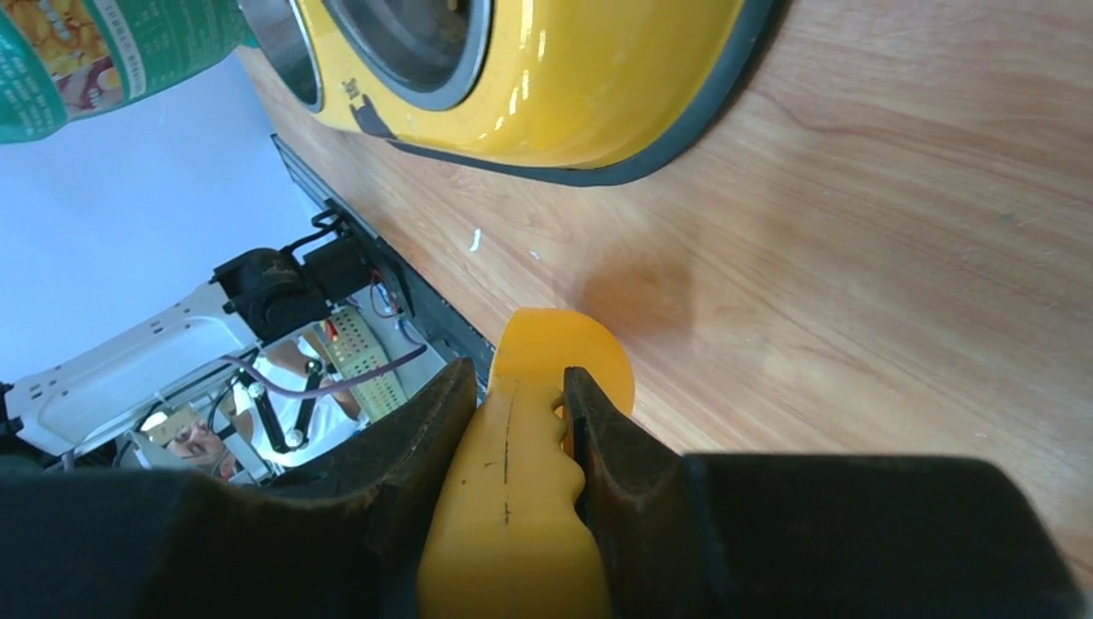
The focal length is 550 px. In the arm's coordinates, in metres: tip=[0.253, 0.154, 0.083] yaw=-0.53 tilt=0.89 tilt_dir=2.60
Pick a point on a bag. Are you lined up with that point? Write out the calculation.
Bag: pixel (93, 52)
Where the gripper would land if lowered straight down: (523, 370)
Error right in the image ~ -0.327 m
Error up in the image ~ -0.011 m (measured parallel to the ground, though from here the point appears above the landing spot)
Image right, in the arm's axes = (cos(yaw), sin(yaw)) = (cos(-0.53), sin(-0.53)) = (0.863, -0.506)
Image up, in the arm's axes = (-sin(yaw), cos(yaw)) = (0.506, 0.863)
Move = error right * image right + error up * image up = -0.327 * (0.863, -0.506) + (-0.011) * (0.506, 0.863) = (-0.288, 0.156) m
Goal = tip + move = (0.253, 0.154) + (-0.288, 0.156) = (-0.035, 0.310) m
Length of the move = sqrt((-0.288)**2 + 0.156**2) = 0.328 m
Lined up (within 0.02 m)? 0.328 >= 0.02, so no
